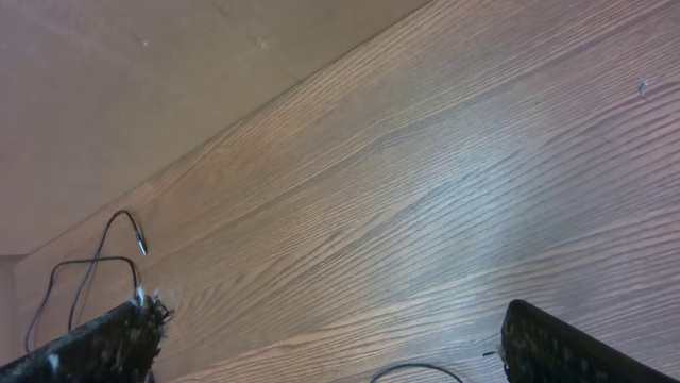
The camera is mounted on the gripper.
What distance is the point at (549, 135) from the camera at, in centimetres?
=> 42.3
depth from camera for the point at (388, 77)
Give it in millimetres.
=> 521
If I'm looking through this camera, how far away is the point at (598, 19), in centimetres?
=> 41.8
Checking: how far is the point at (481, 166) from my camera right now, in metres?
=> 0.450
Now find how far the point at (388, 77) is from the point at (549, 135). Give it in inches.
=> 9.2
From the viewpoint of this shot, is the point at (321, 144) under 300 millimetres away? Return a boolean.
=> False
